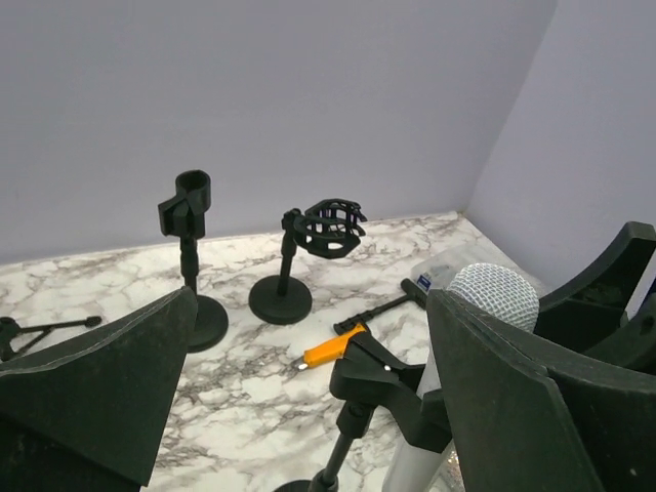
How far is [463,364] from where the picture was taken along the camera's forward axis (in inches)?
4.37

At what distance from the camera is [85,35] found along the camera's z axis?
0.523m

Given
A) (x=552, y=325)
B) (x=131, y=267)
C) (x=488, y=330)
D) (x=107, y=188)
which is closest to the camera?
(x=488, y=330)

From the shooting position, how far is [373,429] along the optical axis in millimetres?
549

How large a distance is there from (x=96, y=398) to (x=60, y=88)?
0.619 meters

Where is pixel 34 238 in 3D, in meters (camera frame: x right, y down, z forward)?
(-0.495, -0.021, 0.663)

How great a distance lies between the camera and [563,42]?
806 mm

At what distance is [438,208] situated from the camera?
41.63 inches

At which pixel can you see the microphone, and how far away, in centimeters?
[492,295], 18.3 centimeters

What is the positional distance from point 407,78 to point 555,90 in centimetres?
33.4

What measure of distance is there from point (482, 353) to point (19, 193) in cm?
73.6

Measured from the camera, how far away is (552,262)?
89.1 centimetres

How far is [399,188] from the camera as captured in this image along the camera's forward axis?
948 mm

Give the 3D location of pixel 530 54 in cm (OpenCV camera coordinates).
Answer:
(43.1, -42.3, 85.8)

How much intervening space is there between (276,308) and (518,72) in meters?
0.729

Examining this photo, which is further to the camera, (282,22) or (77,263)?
(77,263)

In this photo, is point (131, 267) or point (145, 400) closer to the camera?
point (145, 400)

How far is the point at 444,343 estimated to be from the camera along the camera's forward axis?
12.8 cm
